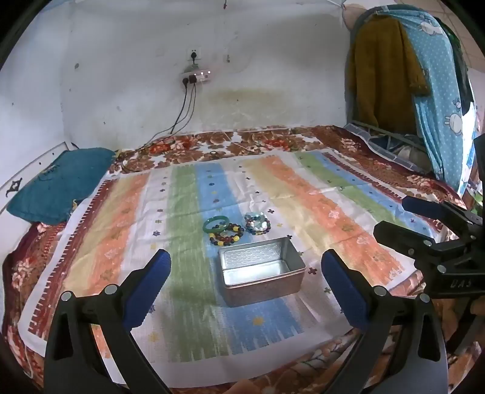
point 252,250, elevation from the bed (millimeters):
43
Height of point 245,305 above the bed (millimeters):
0
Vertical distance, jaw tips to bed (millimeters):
218
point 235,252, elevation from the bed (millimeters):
45
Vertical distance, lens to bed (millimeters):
317
